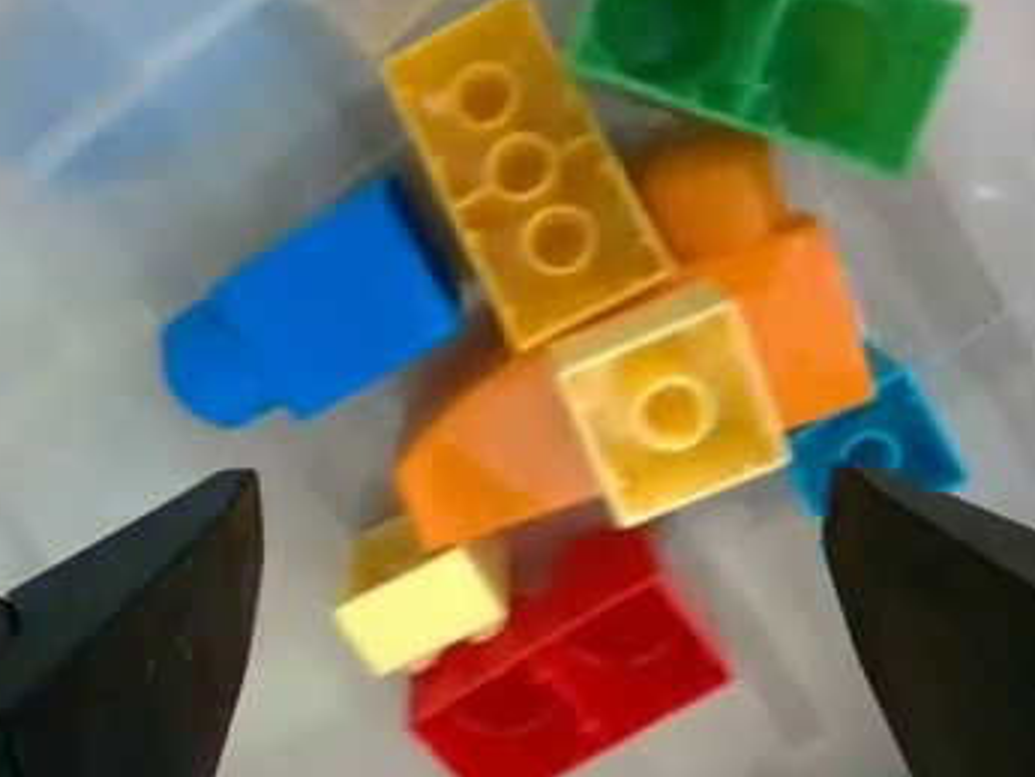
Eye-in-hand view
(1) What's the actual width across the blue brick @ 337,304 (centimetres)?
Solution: 3.1cm
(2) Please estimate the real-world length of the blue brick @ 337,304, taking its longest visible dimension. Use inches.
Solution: I'd put the blue brick @ 337,304 at 2.2in.
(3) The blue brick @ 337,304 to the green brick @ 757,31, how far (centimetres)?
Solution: Around 8.9cm, point to point.
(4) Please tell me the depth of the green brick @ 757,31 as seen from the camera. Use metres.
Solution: About 0.167m from the camera.
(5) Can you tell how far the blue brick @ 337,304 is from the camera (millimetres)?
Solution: It's about 184mm away.
